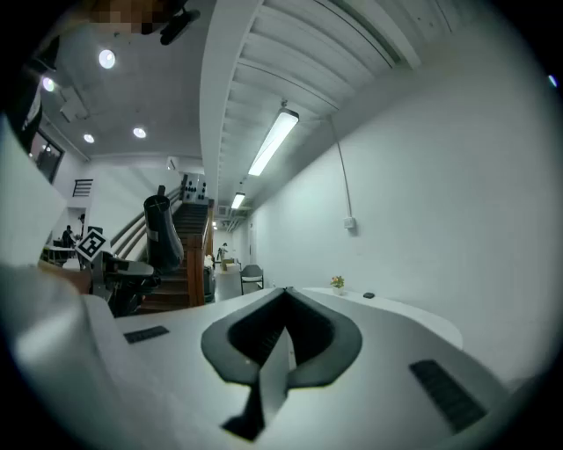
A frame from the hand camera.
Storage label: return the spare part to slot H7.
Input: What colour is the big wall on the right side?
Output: White
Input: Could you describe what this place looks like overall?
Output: This is a wide fisheye view of a bright indoor room with a gripper in the foreground over a pale surface. A robot arm stands on the left in front of a staircase, and a small plant sits near the wall. Long lights hang from the ceiling, with a chair further back.
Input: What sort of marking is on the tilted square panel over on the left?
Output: A black-and-white fiducial-style pattern
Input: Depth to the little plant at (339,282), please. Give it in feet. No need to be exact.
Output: about 3 feet
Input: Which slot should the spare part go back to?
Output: The spare part should go back to slot H7.
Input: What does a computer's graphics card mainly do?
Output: It processes and renders the images shown on the screen.
